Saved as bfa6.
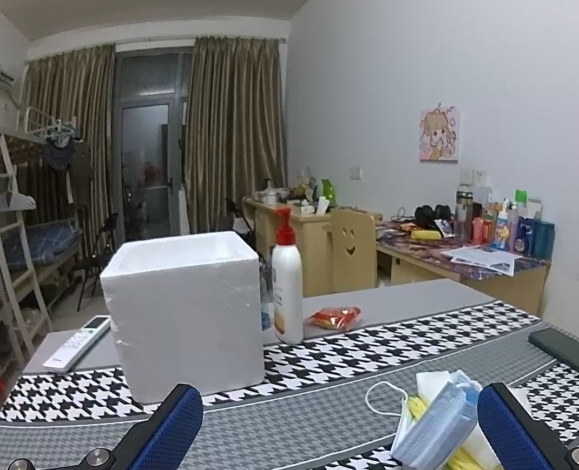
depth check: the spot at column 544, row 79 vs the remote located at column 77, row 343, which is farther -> the spot at column 544, row 79
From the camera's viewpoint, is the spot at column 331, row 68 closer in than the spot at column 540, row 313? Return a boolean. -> false
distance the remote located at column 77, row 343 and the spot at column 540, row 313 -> approx. 148.9 centimetres
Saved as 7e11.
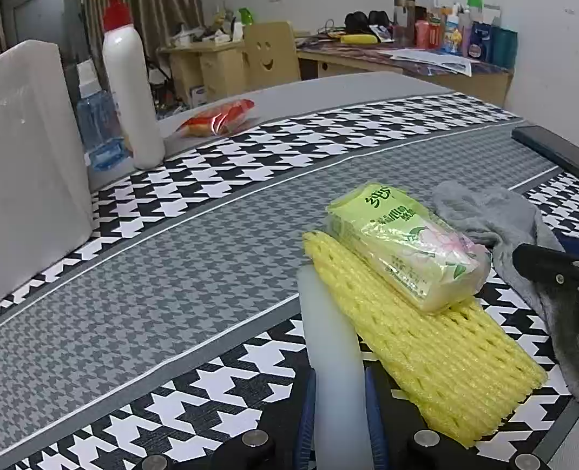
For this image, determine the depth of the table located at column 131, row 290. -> approx. 17.5 centimetres
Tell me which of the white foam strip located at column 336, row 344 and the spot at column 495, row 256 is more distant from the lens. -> the spot at column 495, row 256
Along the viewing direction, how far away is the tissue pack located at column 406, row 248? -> approx. 13.0 centimetres
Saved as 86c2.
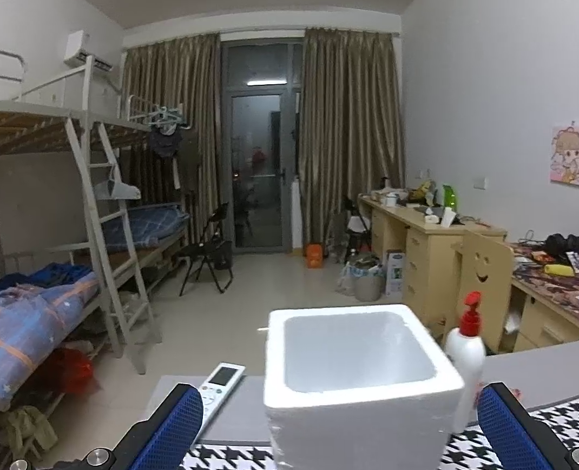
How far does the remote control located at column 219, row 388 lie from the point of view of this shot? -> approx. 45.8 centimetres
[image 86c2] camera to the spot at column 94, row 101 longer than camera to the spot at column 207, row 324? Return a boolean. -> true
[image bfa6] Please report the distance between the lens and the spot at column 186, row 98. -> approx. 364.8 centimetres
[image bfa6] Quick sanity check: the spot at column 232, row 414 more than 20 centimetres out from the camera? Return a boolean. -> true
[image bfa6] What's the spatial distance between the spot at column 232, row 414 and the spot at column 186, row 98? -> approx. 399.2 centimetres
